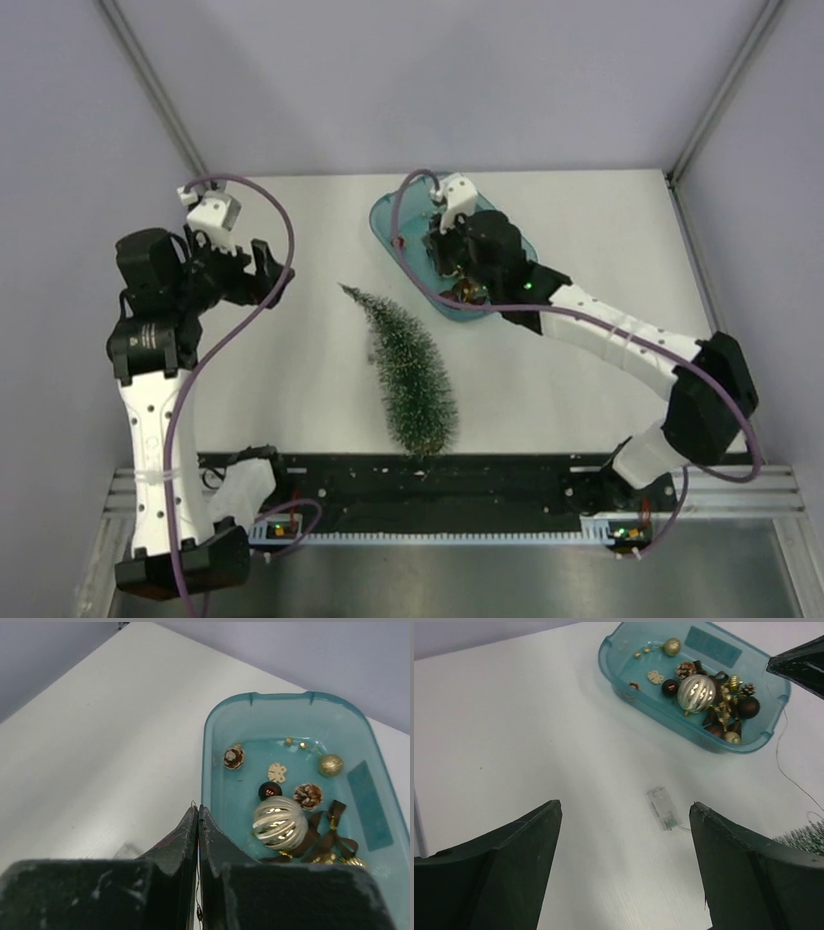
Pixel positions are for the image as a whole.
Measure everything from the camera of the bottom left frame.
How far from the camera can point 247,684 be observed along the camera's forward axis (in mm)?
533

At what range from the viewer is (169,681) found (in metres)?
0.546

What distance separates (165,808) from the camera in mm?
416

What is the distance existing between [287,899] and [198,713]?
0.495 metres

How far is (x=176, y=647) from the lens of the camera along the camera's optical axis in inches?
23.42

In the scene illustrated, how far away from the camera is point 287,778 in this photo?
428 millimetres

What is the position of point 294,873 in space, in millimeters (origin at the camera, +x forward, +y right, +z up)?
(33, 12, -13)

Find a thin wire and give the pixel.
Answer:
(197, 891)

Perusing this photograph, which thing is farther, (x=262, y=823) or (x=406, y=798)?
(x=406, y=798)

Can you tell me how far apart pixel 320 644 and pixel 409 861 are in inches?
14.51

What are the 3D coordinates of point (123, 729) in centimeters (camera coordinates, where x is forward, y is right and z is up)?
(49.3, -16.1, 9.6)

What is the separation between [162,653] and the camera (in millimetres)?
588

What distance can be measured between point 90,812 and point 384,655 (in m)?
0.542

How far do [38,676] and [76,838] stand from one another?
1.438ft

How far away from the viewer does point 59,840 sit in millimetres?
400

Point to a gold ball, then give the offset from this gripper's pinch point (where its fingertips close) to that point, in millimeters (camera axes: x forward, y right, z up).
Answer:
(329, 764), offset (257, 208, 43)

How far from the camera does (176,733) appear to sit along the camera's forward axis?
1.585 ft

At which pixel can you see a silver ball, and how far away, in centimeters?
[279,821], 32.6 centimeters

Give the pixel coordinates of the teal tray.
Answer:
[212,751]

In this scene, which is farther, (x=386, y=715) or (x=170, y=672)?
(x=170, y=672)
